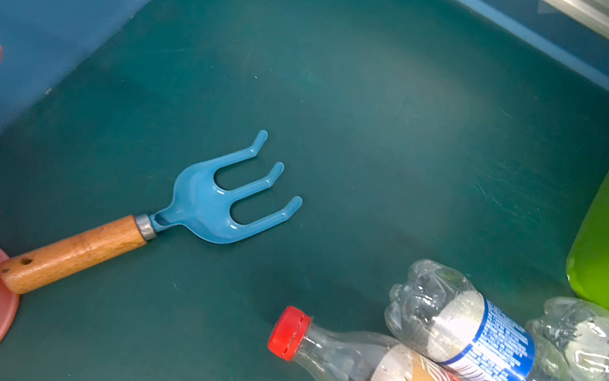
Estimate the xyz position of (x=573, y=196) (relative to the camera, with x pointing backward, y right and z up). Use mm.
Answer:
(-303, 296, -6)

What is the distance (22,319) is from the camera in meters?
0.192

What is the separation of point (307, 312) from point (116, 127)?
210 millimetres

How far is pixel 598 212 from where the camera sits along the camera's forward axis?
283 millimetres

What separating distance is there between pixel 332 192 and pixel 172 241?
0.135 metres

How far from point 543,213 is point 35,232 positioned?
44.5cm

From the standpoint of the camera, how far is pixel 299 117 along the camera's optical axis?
28.9cm

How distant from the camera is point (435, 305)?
0.178 m

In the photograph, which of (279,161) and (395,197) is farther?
(395,197)

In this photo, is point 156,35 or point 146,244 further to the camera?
point 156,35

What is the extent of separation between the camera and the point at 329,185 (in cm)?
26.4

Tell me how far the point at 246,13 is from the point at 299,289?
27.1 cm

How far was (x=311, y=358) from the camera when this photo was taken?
16.8cm

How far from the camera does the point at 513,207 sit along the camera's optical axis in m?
0.285

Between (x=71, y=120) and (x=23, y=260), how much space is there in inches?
4.52

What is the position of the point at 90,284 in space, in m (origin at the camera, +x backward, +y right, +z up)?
(-0.206, -0.148, -0.062)

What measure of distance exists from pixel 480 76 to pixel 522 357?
298mm

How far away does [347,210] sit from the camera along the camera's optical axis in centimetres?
25.7

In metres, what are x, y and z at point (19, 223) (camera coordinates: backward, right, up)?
(-0.217, -0.200, -0.023)

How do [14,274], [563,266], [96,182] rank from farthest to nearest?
[563,266] → [96,182] → [14,274]

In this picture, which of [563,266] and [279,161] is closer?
[279,161]

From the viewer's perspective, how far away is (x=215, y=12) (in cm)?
32.6

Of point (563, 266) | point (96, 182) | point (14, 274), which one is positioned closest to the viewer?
point (14, 274)
